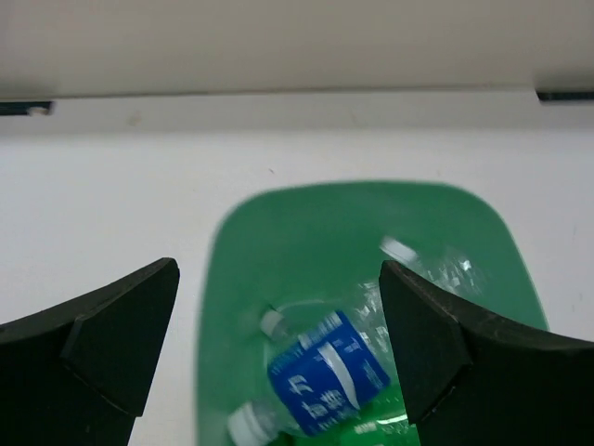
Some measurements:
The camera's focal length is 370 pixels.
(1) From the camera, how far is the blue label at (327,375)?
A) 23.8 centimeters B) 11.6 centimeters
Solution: A) 23.8 centimeters
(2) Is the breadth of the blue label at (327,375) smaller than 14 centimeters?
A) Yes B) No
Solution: A) Yes
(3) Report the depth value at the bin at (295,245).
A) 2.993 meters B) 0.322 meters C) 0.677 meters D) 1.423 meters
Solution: B) 0.322 meters
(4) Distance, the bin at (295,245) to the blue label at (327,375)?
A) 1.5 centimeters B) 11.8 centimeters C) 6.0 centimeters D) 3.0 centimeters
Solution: B) 11.8 centimeters
